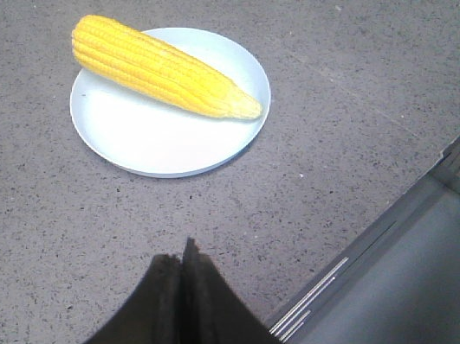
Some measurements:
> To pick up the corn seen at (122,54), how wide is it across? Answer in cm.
4.6
